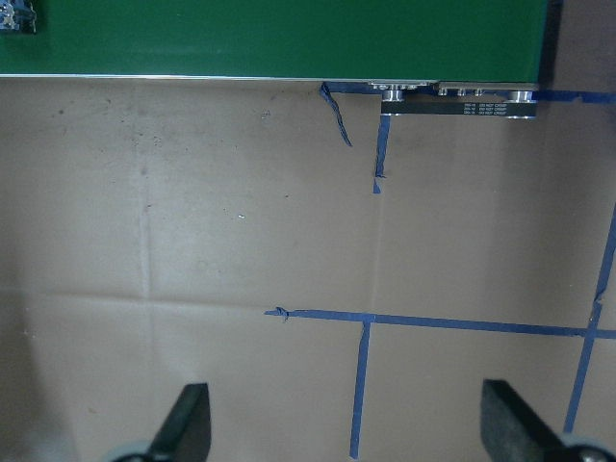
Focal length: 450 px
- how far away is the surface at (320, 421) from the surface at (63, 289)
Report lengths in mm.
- 336 mm
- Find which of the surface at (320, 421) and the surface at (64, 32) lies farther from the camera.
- the surface at (320, 421)
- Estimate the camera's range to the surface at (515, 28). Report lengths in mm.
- 347 mm
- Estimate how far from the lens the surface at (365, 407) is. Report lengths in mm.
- 521 mm
